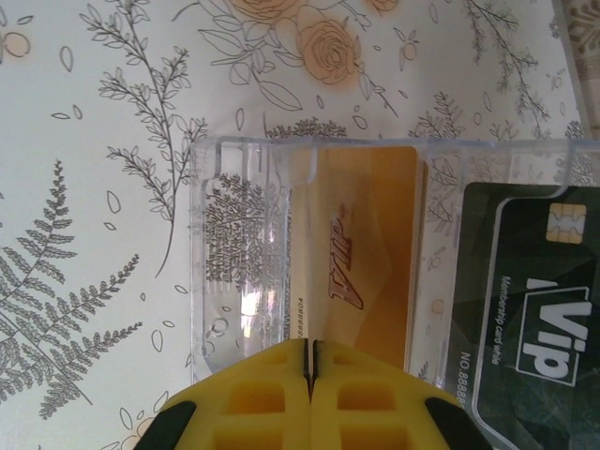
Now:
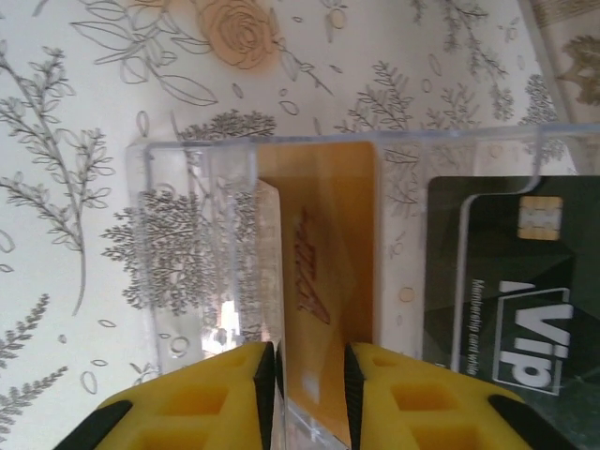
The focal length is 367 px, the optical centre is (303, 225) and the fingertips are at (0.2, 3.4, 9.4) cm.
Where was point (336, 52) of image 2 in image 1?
[405, 79]
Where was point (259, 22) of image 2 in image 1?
[345, 47]
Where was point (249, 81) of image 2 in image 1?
[331, 95]
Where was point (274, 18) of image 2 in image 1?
[358, 44]
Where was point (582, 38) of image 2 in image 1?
out of view
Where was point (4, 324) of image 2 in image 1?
[100, 276]
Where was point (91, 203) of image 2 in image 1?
[186, 181]
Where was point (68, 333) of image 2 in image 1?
[148, 292]
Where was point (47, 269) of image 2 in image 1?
[142, 233]
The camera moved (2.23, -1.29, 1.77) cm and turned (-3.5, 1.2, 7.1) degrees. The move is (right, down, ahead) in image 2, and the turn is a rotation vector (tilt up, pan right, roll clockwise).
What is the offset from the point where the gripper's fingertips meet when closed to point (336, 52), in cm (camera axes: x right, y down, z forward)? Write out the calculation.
Match in image 1: (405, 79)
Lens distortion: small
With the camera's turn undone = (405, 79) rotated by (3.5, -1.2, -7.1) degrees = (379, 42)
Disparity in x = 379 − 336 = 43 px
Pixels from centre = 379 − 303 = 76 px
Depth = (focal length × move right − pixels from centre × move ahead) / disparity = (367 × 2.23 − 76 × 1.77) / 43 = (818.41 − 134.52) / 43 = 683.89 / 43 = 15.9 cm
Right of the camera = (x − centre x) × depth / focal length = (336 − 303) × 15.9 / 367 = 1.4 cm
Down from the camera = (y − centre y) × depth / focal length = (52 − 225) × 15.9 / 367 = -7.5 cm
From the fingertips = (right, down, depth) − fingertips = (1.4, -7.5, 15.9) − (0.2, 3.4, 9.4) = (1.2, -10.9, 6.5) cm
Between the fingers? no
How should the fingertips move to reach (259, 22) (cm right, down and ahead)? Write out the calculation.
Match in image 1: (345, 47)
Lens distortion: small
With the camera's turn undone = (345, 47) rotated by (3.5, -1.2, -7.1) degrees = (314, 15)
Disparity in x = 314 − 259 = 55 px
Pixels from centre = 314 − 303 = 11 px
Depth = (focal length × move right − pixels from centre × move ahead) / disparity = (367 × 2.23 − 11 × 1.77) / 55 = (818.41 − 19.47) / 55 = 798.94 / 55 = 14.5 cm
Right of the camera = (x − centre x) × depth / focal length = (259 − 303) × 14.5 / 367 = -1.7 cm
Down from the camera = (y − centre y) × depth / focal length = (22 − 225) × 14.5 / 367 = -8.0 cm
From the fingertips = (right, down, depth) − fingertips = (-1.7, -8.0, 14.5) − (0.2, 3.4, 9.4) = (-1.9, -11.4, 5.1) cm
Between the fingers? no
